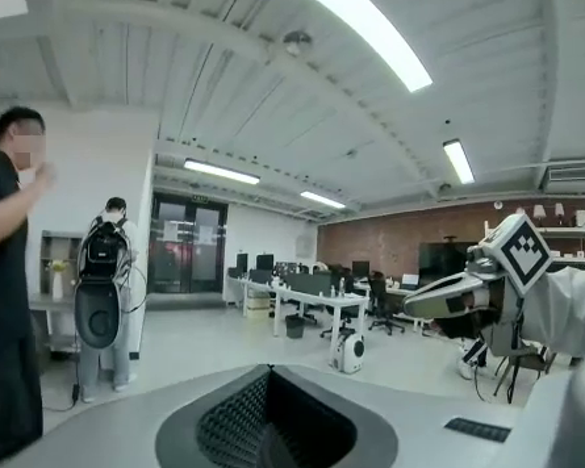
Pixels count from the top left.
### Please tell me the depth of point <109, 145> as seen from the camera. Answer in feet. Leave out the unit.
5.0

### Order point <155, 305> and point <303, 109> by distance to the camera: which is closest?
point <303, 109>

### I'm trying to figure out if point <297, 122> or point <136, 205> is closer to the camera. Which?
point <136, 205>

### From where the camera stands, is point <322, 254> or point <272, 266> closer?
point <272, 266>

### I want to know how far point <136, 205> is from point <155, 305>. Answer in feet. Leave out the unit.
9.6

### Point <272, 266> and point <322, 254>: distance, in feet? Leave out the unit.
9.3

